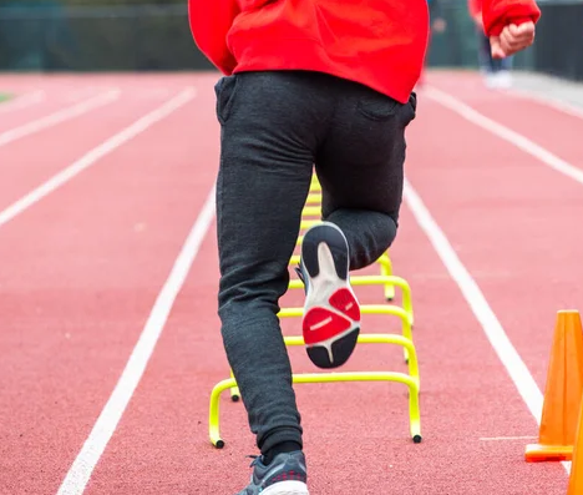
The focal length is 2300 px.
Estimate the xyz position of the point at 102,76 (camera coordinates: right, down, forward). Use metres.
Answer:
(-6.13, -5.54, 74.73)

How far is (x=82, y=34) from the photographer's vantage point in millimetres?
79090

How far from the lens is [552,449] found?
7.59 m

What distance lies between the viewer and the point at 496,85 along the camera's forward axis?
53.5m

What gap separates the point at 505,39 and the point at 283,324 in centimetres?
573

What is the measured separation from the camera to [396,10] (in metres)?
6.39

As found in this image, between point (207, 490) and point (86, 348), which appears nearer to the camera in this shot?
point (207, 490)

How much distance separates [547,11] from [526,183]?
34685 millimetres

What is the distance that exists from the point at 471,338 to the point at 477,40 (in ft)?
194

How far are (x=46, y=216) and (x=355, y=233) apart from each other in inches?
534

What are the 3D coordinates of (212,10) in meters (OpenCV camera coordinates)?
(-0.23, -0.68, 6.57)

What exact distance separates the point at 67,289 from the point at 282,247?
25.3 ft

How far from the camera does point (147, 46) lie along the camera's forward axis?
257 feet

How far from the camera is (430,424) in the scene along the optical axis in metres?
8.58

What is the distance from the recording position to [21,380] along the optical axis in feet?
33.4

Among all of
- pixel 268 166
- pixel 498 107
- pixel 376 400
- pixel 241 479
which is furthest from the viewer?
pixel 498 107

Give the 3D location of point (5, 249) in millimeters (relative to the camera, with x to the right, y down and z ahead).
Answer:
(-2085, 18, 16796)

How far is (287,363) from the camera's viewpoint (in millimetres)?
6465

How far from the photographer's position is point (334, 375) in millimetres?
8164

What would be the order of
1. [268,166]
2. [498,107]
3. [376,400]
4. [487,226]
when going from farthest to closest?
1. [498,107]
2. [487,226]
3. [376,400]
4. [268,166]

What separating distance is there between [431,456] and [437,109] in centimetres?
3390

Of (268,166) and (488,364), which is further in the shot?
(488,364)

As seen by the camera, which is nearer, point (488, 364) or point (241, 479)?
point (241, 479)
